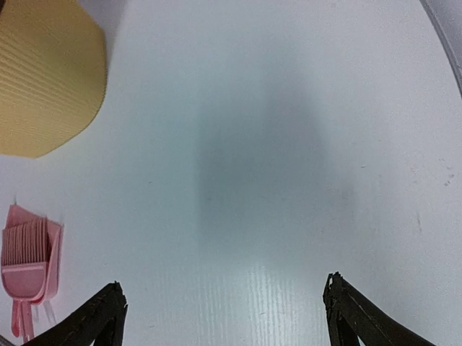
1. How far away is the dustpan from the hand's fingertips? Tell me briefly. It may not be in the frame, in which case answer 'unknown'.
29 cm, roughly.
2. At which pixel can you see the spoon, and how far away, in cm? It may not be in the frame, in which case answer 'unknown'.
unknown
